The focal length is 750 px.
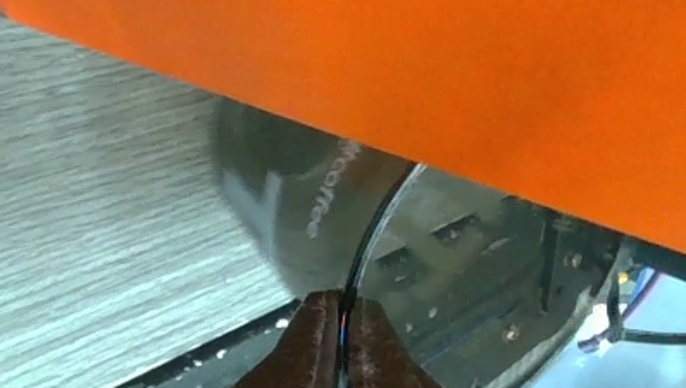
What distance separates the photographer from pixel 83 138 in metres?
0.194

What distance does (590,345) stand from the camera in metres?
0.492

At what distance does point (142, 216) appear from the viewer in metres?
0.214

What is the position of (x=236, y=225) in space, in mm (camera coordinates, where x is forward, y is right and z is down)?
(240, -34, 10)

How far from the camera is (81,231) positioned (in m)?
0.201

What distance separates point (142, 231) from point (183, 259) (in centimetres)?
1.9

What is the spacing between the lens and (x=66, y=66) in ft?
0.607

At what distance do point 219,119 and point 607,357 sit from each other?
1.350ft

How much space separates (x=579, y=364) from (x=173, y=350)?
0.343 metres

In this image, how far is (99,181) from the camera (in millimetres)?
201

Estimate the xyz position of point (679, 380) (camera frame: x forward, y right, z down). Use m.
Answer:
(0.706, 0.325, 0.180)

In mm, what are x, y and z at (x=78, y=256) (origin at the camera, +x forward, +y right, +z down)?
(203, -72, 17)

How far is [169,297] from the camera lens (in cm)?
23.0

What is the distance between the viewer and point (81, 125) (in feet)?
0.631

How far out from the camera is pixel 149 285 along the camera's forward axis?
0.223 metres
